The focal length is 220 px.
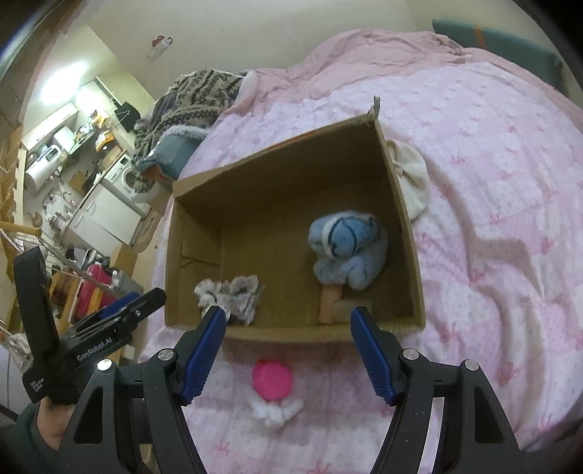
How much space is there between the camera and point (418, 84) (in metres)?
0.457

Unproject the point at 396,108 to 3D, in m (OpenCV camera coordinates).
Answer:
(0.257, -0.348, 0.414)

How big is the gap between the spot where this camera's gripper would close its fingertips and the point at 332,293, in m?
0.129

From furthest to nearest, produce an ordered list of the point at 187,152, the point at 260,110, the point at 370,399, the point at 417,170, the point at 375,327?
the point at 260,110
the point at 187,152
the point at 417,170
the point at 370,399
the point at 375,327

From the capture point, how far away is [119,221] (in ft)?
6.943

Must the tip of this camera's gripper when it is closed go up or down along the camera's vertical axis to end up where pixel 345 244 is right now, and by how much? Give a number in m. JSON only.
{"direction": "up", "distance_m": 0.044}

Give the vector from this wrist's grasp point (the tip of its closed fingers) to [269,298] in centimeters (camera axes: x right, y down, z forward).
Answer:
(-2.9, 2.3, 16.5)

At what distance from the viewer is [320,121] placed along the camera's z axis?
1.792 ft

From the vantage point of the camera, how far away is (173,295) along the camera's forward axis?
0.873 feet

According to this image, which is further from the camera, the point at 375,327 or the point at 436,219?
the point at 436,219

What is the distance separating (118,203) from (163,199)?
2.086 metres

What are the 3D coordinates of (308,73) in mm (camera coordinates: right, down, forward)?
(107, -1045, 1000)

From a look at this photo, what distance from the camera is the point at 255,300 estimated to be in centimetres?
29.0

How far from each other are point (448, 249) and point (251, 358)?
285 millimetres

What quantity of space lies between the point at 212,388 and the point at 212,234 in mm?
237

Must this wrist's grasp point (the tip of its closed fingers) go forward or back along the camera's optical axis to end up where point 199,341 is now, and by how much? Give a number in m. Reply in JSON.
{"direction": "back", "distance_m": 0.044}

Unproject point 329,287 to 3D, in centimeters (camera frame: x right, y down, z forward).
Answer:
(4.6, 3.9, 25.2)

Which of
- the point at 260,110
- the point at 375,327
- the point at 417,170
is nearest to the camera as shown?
the point at 375,327

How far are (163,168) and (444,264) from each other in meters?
0.676

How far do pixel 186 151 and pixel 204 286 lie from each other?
0.541 metres

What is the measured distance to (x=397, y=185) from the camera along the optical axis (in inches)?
5.92

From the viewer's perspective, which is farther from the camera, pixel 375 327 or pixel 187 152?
pixel 187 152

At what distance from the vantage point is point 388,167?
17.1cm

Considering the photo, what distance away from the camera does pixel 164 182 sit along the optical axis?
564 mm

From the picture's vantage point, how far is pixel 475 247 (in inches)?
7.91

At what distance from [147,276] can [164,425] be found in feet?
6.380
